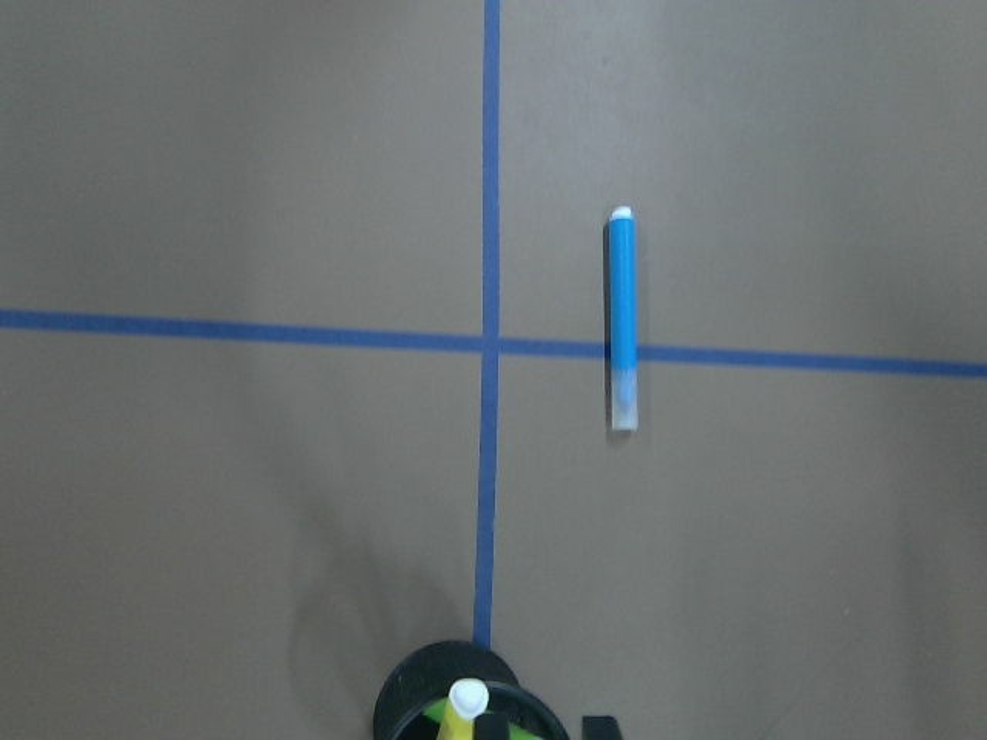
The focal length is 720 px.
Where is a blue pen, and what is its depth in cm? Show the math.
Pixel: (622, 219)
Endpoints: (622, 207), (624, 429)
Size in pixels = sqrt((624 - 622)^2 + (429 - 207)^2) = 222 px
Physical size: about 13.6 cm
Depth = focal length * physical size / size in pixels = 720 * 13.6 / 222 = 44.1 cm
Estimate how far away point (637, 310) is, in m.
0.444
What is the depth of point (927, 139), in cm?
49.9
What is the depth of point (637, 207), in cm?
45.4
